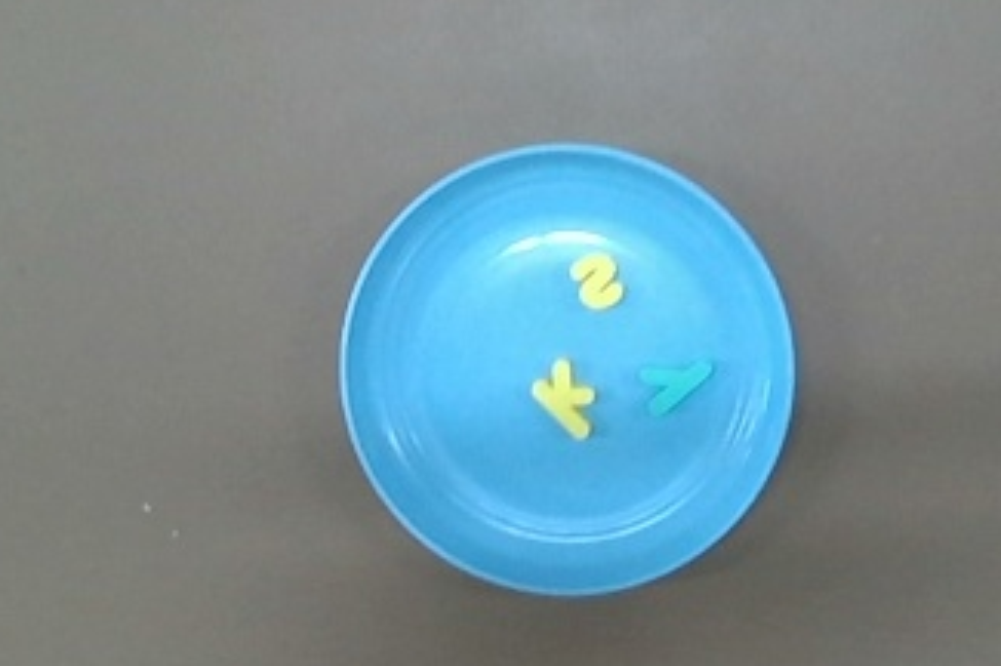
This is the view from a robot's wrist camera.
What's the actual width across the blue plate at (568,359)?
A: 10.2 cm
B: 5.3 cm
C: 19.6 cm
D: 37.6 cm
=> C
